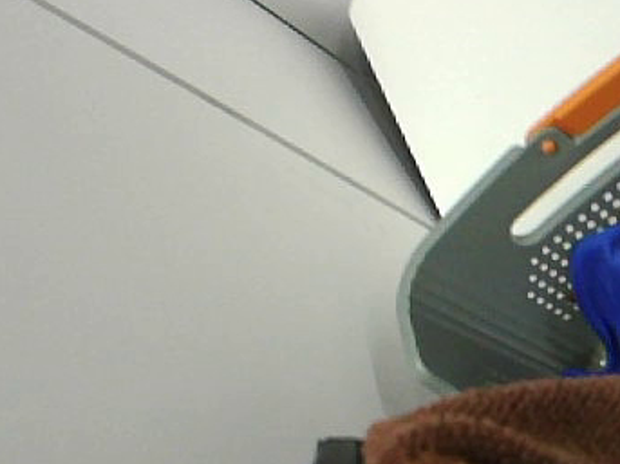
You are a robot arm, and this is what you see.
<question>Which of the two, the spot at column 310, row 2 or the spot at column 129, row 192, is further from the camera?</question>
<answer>The spot at column 310, row 2 is further away.</answer>
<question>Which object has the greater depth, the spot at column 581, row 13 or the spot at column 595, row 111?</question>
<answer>The spot at column 581, row 13 is the more distant one.</answer>
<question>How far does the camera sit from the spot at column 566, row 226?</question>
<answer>Close to 55.8cm.</answer>
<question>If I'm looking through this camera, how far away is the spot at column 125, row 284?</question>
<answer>Around 50.0cm.</answer>
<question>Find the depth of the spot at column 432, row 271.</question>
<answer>Maybe 54.6cm.</answer>
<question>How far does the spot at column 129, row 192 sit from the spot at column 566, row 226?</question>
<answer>Just about 27.6cm.</answer>
